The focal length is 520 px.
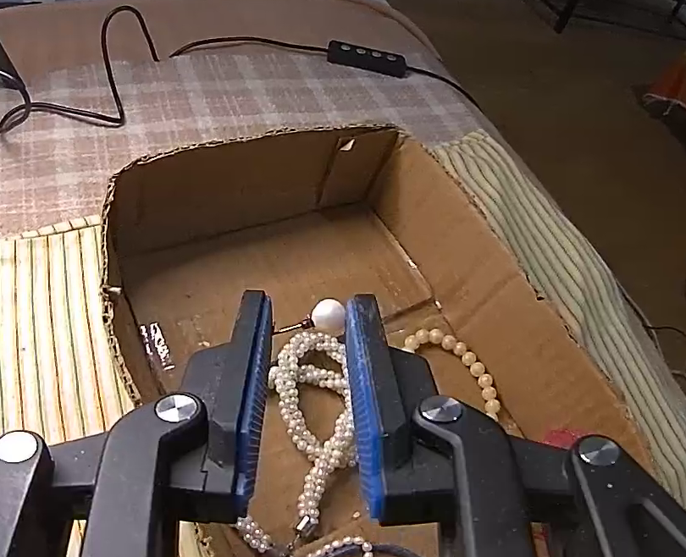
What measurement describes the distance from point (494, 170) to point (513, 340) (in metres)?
0.161

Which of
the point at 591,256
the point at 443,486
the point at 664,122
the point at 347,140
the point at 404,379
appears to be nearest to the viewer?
the point at 443,486

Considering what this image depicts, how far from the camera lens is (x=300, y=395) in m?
0.237

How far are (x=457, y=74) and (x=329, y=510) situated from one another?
112.9 centimetres

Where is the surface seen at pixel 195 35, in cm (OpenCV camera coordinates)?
(-12.1, -19.6, 38.1)

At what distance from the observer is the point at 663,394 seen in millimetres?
302

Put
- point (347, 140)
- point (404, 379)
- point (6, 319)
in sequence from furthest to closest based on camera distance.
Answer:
point (347, 140)
point (6, 319)
point (404, 379)

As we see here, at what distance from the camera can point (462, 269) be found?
27.0 centimetres

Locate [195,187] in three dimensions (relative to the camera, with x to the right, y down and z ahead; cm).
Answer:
(-7.0, -4.2, 23.9)

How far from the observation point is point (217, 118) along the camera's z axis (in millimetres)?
335

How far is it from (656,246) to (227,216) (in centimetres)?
101.1

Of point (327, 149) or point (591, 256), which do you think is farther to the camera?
point (591, 256)

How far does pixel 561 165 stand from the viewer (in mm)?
1046

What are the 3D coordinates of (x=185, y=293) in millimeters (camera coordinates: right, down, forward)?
(-76, 9, 247)

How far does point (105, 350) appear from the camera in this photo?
22.5 cm

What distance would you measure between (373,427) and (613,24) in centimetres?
225.2

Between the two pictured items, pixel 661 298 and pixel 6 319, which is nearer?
pixel 6 319

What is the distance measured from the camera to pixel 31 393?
20.1cm

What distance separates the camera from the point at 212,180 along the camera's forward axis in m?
0.242

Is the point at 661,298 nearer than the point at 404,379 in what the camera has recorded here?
No

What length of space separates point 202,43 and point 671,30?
8.819ft

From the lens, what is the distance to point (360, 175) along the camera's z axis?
29.3cm

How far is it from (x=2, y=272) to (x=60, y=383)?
2.72 inches
